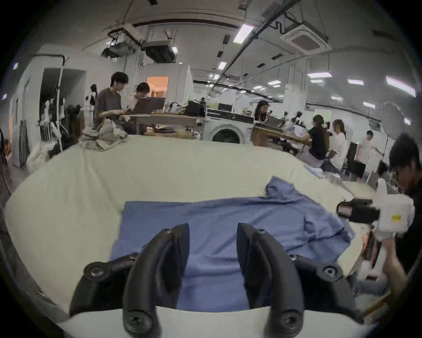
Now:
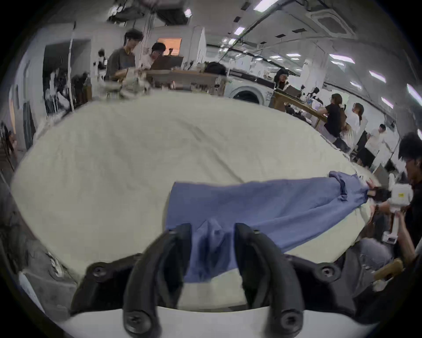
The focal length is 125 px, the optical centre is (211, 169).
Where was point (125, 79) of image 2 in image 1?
[103, 127]
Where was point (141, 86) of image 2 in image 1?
[117, 135]
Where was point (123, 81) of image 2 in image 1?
[100, 129]
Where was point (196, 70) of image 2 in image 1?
[176, 112]
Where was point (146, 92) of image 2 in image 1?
[122, 140]
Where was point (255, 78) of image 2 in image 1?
[233, 116]
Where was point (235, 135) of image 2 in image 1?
[189, 199]
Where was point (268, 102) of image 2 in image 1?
[248, 138]
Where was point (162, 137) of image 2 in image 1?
[116, 206]
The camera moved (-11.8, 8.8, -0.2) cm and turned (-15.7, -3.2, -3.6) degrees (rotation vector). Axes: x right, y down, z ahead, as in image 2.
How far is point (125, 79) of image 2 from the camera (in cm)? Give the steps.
In image 1: (103, 127)
Lens distortion: too large to triangulate
Depth ≈ 50.3 cm
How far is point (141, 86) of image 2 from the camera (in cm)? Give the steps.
In image 1: (117, 135)
Lens distortion: too large to triangulate
Depth ≈ 57.7 cm
